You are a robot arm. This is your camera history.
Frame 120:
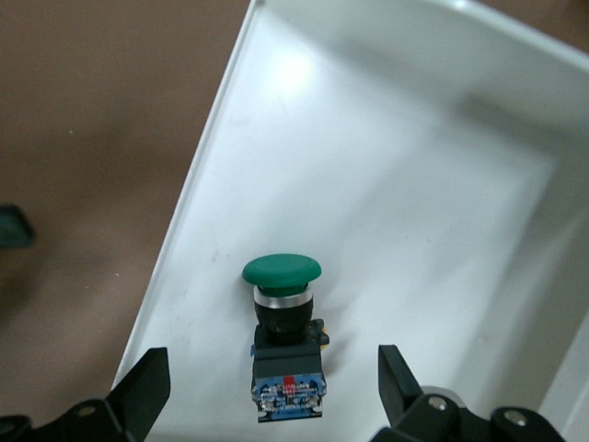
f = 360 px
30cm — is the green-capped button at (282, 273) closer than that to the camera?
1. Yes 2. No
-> 1. Yes
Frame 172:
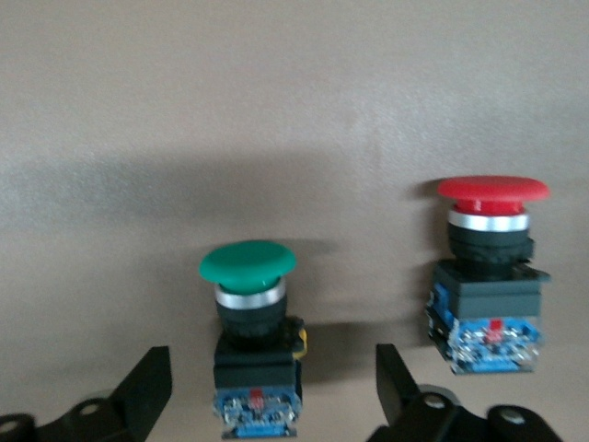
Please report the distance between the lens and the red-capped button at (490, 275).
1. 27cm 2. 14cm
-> 2. 14cm
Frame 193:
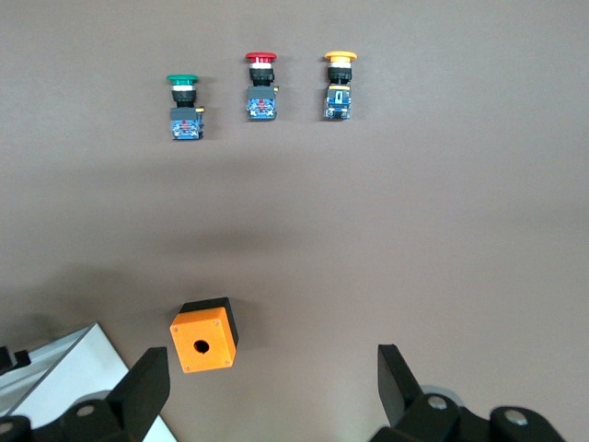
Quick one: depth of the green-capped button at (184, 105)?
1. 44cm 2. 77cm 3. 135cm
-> 1. 44cm
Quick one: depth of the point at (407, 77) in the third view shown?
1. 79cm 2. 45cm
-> 2. 45cm
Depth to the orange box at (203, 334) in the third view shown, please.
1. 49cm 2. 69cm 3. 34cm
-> 1. 49cm
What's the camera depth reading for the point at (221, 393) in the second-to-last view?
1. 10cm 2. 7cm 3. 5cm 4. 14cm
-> 4. 14cm
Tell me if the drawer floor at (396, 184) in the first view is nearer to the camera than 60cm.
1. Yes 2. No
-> 1. Yes
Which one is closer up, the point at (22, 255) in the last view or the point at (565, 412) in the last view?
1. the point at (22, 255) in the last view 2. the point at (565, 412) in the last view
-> 1. the point at (22, 255) in the last view
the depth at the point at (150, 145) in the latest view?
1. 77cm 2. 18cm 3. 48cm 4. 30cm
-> 3. 48cm
